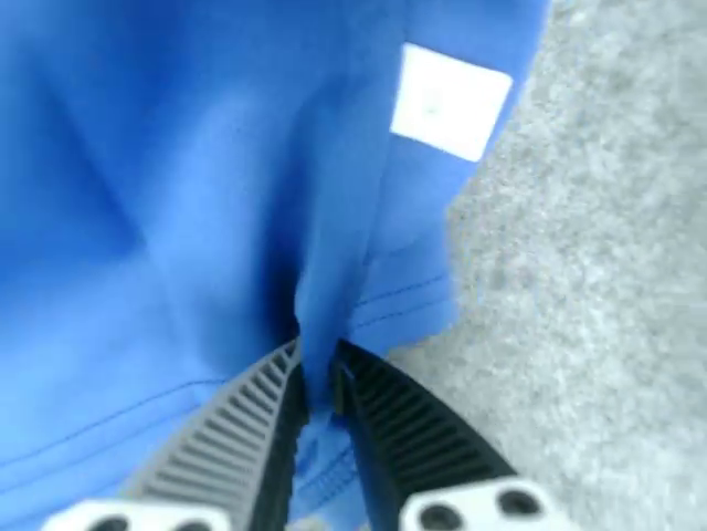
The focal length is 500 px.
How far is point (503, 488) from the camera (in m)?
0.075
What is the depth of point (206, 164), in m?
0.150
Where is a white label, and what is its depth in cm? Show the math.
Pixel: (452, 102)
Endpoints: (399, 89), (496, 120)
Span in the image = √((496 - 399)² + (120 - 89)²) = 102 px
Real span ≈ 3.1 cm
Distance = focal length × real span / span in the image = 500 × 3.1 / 102 = 15.2 cm
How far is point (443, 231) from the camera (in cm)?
15.3
